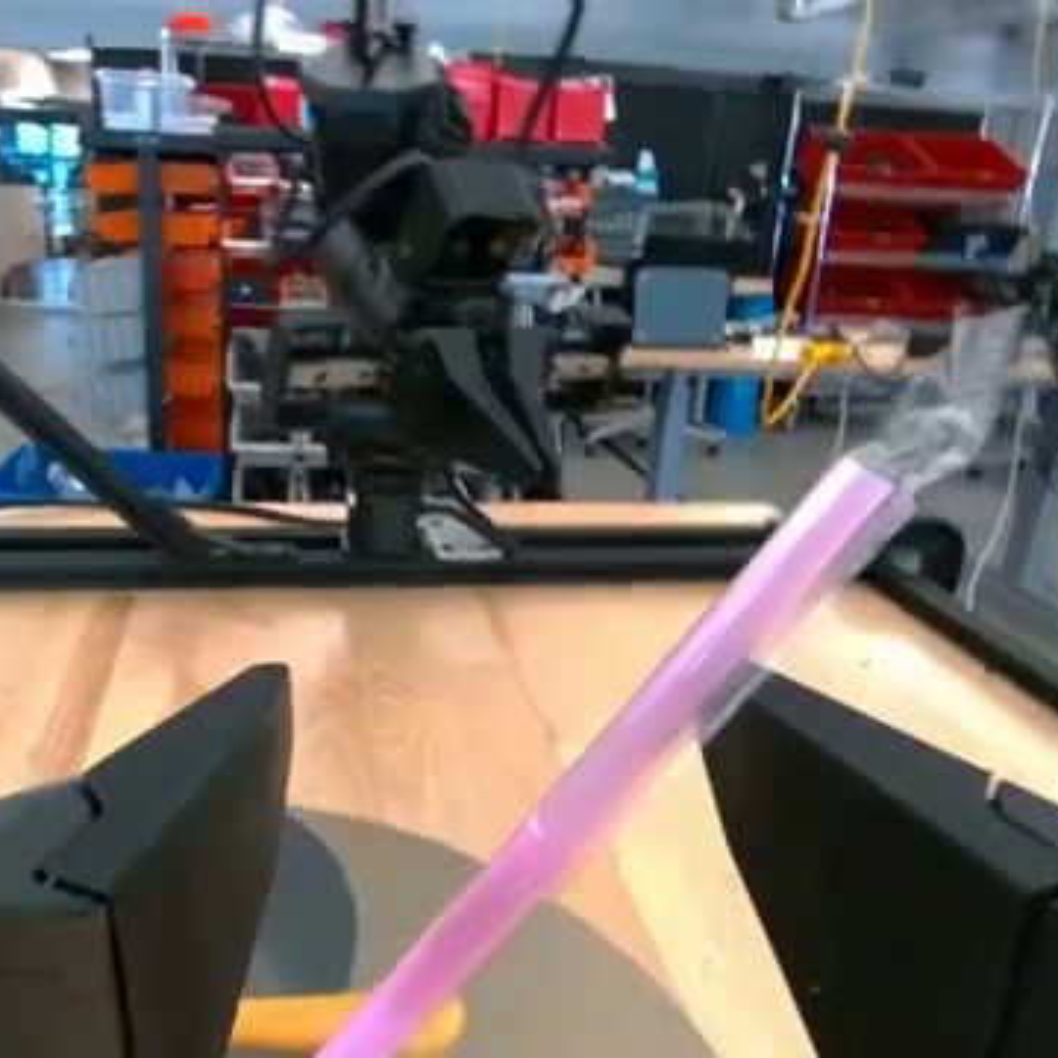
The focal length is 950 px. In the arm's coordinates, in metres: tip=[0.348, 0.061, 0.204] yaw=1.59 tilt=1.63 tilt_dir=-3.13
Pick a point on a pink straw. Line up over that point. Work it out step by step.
Pink straw: pixel (686, 700)
Spot straight below the gripper: (484, 938)
Error right in the image: about 0.023 m
Error up in the image: about 0.003 m
Image right, in the arm's axes = (cos(yaw), sin(yaw)) = (cos(1.59), sin(1.59)) = (-0.019, 1.000)
Image up, in the arm's axes = (-sin(yaw), cos(yaw)) = (-1.000, -0.019)
Move = error right * image right + error up * image up = 0.023 * (-0.019, 1.000) + 0.003 * (-1.000, -0.019) = (-0.003, 0.023) m
Goal = tip + move = (0.348, 0.061) + (-0.003, 0.023) = (0.345, 0.084) m
Distance to move = sqrt((-0.003)^2 + 0.023^2) = 0.023 m
Lined up before moving (within 0.02 m)? 0.023 >= 0.02, so no
